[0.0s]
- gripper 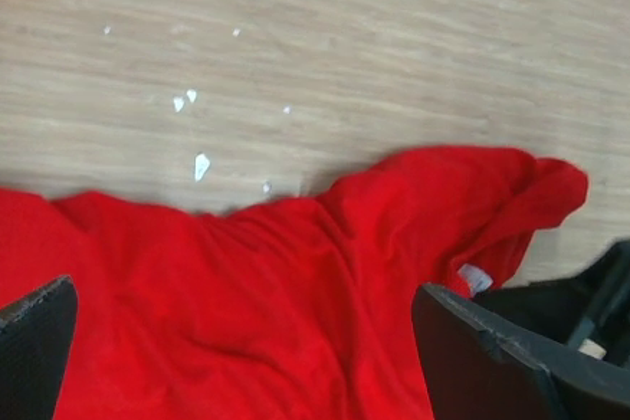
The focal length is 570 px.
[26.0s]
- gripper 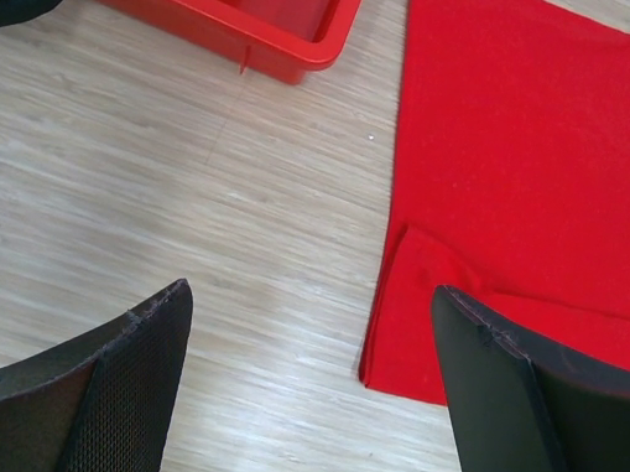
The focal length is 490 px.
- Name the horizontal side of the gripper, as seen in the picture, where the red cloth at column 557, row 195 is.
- Right.
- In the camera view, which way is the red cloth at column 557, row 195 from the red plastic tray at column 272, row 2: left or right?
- Right.
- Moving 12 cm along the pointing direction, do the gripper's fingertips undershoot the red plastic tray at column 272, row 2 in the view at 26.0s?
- Yep.
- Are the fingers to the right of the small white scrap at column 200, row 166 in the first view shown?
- Yep.
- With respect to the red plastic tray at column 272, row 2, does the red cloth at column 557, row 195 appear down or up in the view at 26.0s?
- Down.
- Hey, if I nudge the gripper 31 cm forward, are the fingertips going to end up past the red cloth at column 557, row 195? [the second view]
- Yep.
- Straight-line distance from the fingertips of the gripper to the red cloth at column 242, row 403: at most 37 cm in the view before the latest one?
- Yep.
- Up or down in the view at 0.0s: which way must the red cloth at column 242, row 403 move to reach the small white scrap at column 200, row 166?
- Up.
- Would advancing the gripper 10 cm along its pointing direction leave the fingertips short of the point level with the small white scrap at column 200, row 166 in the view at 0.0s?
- Yep.
